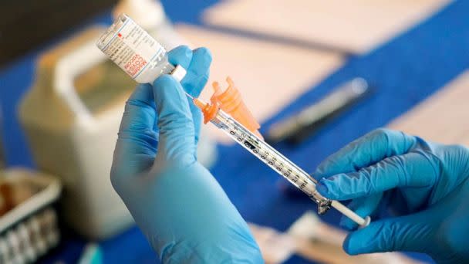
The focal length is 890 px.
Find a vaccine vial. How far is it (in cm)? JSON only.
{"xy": [136, 52], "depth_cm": 49.0}
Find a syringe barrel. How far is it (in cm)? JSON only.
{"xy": [271, 157], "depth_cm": 53.6}
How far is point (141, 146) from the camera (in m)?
0.530
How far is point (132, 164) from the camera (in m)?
0.516
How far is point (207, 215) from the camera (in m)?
0.489
